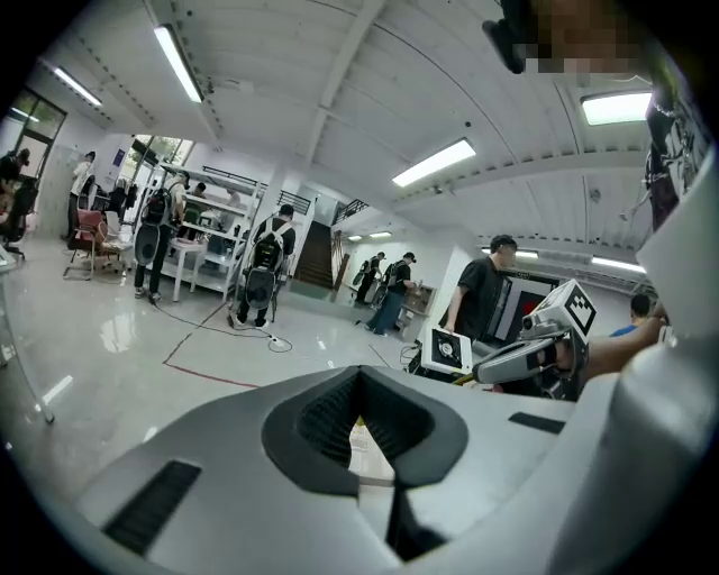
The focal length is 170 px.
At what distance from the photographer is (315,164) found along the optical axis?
2.884m

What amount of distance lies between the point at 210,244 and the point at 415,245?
15.584 feet

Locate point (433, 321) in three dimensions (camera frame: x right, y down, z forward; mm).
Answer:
(1727, 829, 3583)

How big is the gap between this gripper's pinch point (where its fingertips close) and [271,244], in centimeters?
194.9

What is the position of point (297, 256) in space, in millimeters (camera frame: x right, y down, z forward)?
(-1844, -889, 5052)

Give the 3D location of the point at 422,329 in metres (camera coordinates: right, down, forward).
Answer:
(1.510, 1.014, 3.634)

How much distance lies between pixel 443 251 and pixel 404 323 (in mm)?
1904

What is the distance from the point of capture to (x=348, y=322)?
142.94 inches

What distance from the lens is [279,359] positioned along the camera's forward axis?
1.581m

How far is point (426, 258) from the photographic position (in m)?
4.005

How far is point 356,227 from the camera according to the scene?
5108mm

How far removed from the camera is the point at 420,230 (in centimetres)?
433.3

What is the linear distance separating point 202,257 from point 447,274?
15.170ft

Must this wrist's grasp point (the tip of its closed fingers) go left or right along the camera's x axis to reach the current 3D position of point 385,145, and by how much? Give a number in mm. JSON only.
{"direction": "right", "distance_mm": 393}

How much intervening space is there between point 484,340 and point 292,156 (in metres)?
7.160

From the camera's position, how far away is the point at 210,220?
2098 mm

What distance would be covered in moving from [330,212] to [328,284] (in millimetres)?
2541

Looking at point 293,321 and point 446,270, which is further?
point 446,270

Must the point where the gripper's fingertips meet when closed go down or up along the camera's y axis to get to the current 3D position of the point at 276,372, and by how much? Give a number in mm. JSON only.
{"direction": "down", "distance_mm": 763}

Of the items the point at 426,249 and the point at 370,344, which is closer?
the point at 370,344

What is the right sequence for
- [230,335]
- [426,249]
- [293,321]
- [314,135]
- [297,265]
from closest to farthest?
[230,335] < [314,135] < [293,321] < [426,249] < [297,265]

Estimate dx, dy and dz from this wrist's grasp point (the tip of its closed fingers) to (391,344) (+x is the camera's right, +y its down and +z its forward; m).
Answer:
(0.675, 1.105, 3.058)

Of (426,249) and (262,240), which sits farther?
(426,249)

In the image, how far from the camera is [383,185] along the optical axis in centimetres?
308.3

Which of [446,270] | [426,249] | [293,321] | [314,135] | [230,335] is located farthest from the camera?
[426,249]

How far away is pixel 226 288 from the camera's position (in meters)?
2.317

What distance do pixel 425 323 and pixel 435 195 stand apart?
263.1 centimetres
